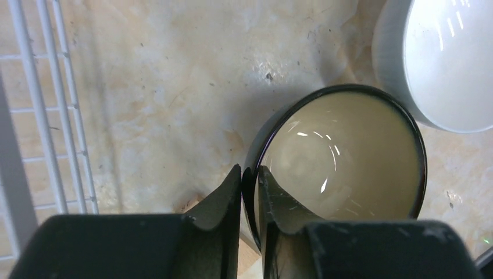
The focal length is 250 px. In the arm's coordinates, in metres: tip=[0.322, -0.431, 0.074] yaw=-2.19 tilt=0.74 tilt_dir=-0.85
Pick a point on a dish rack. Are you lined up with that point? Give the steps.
Dish rack: pixel (17, 208)
Going straight down, the gripper lands at: (236, 153)
Gap right in the image ≈ -0.081 m
Gap up in the image ≈ 0.011 m (measured in the arm's xy plane; from this camera angle, the point appears below the landing spot)
Image right, in the arm's axes = (cos(yaw), sin(yaw)) = (cos(-2.19), sin(-2.19)) = (-0.580, -0.814)
Image up, in the arm's axes = (-sin(yaw), cos(yaw)) = (0.814, -0.580)
Move = gap right * image right + gap up * image up = -0.081 * (-0.580, -0.814) + 0.011 * (0.814, -0.580) = (0.056, 0.060) m
New position = tip + move = (0.322, -0.431) + (0.056, 0.060) = (0.378, -0.371) m
Distance to move = sqrt(0.056^2 + 0.060^2) = 0.082 m
Lined up (within 0.02 m)? 0.082 >= 0.02, so no
